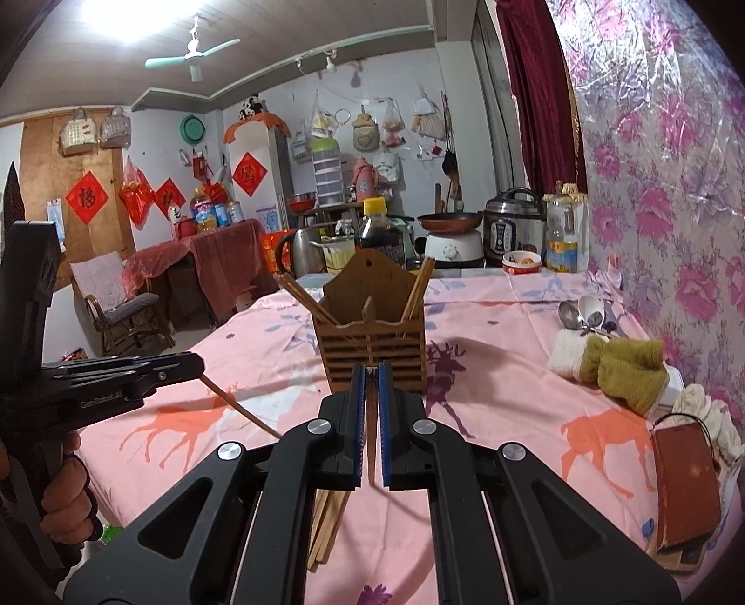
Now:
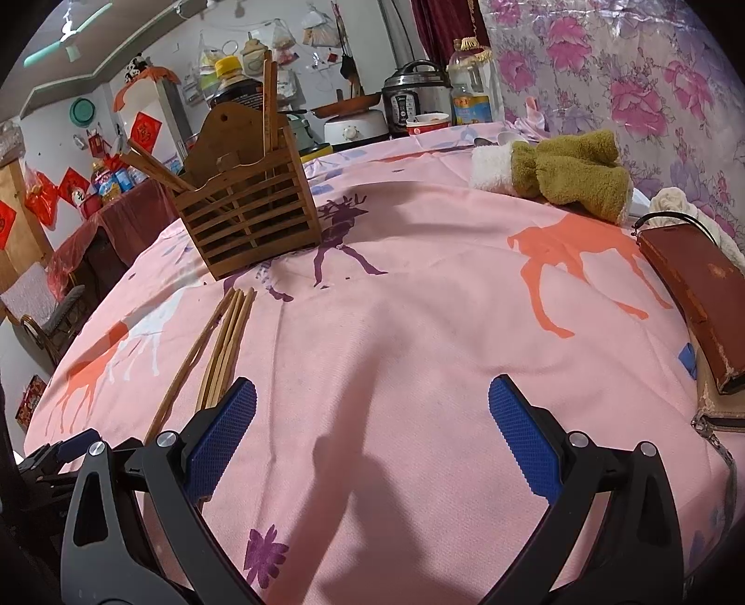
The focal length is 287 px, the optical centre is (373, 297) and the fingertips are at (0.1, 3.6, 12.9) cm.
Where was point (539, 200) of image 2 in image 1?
[595, 387]
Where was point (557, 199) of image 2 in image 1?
[608, 391]
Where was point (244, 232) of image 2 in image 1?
[368, 368]
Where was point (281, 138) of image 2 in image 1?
[420, 311]
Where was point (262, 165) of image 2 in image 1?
[398, 328]
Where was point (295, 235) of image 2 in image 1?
[409, 382]
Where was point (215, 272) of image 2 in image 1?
[333, 387]
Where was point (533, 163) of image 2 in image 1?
[598, 360]
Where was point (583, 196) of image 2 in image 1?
[626, 396]
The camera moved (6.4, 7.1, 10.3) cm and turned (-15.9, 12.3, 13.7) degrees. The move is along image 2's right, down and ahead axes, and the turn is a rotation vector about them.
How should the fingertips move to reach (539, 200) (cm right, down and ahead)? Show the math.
Same point in image 1: (595, 387)
Lens distortion: too large to triangulate
Depth by eye ≈ 26.3 cm
Right of the camera ≈ 18.3 cm
Down from the camera ≈ -10.6 cm
Offset = (right, down, depth) − fingertips = (18.3, -10.6, 26.3) − (0.1, 3.6, 12.9) = (18.2, -14.2, 13.4) cm
Is that point where the fingertips would close? no
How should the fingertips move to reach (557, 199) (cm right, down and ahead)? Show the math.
Same point in image 1: (608, 391)
Lens distortion: too large to triangulate
Depth by eye ≈ 23.4 cm
Right of the camera ≈ 18.7 cm
Down from the camera ≈ -10.0 cm
Offset = (right, down, depth) − fingertips = (18.7, -10.0, 23.4) − (0.1, 3.6, 12.9) = (18.6, -13.6, 10.5) cm
Is that point where the fingertips would close? no
